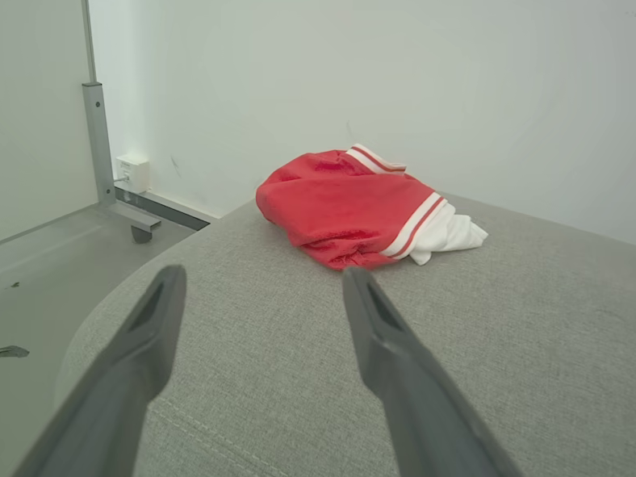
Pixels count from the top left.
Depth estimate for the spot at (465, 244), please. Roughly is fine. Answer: Around 41 cm.
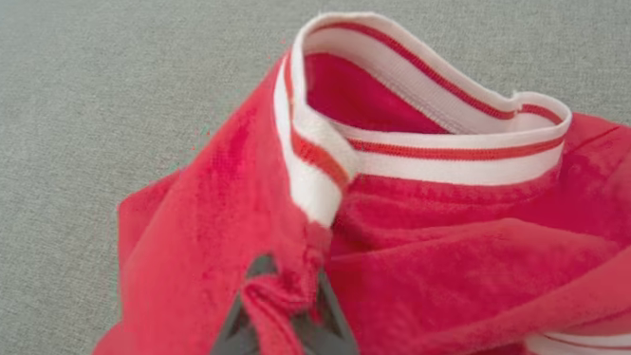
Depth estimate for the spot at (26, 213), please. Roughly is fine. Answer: Around 26 cm.
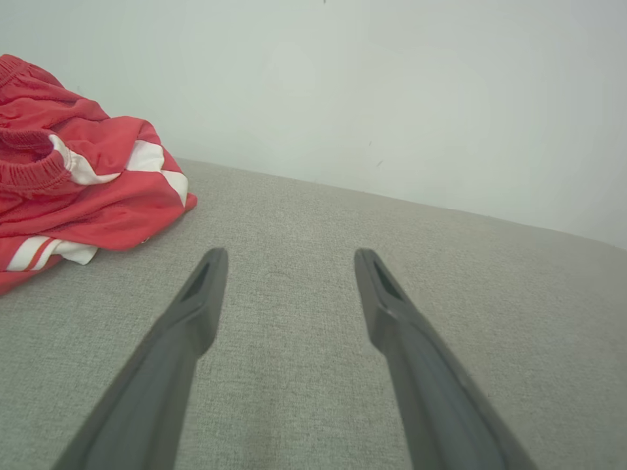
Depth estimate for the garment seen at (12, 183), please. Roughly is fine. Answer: Around 18 cm.
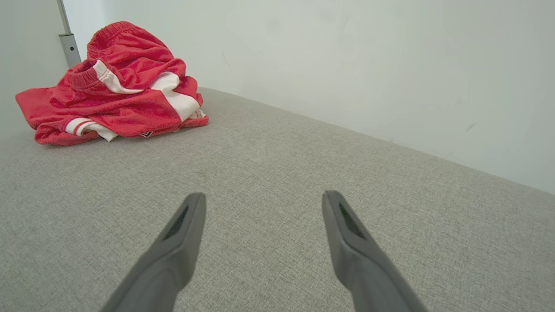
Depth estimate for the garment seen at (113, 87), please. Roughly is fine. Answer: Around 36 cm.
